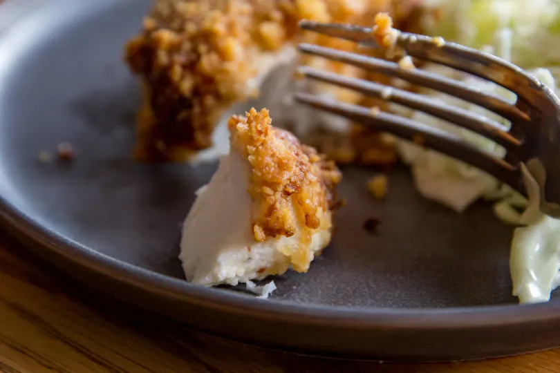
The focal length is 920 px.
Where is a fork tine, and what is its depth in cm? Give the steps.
Pixel: (438, 54)
Endpoints: (301, 21), (540, 83)
Apparent size = √((540 - 301)² + (83 - 21)²) = 247 px
True size ≈ 4.5 cm
Depth = focal length · true size / apparent size = 920 · 4.5 / 247 = 16.8 cm
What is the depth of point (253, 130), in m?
0.156
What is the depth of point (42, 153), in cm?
19.4
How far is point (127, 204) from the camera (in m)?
0.182
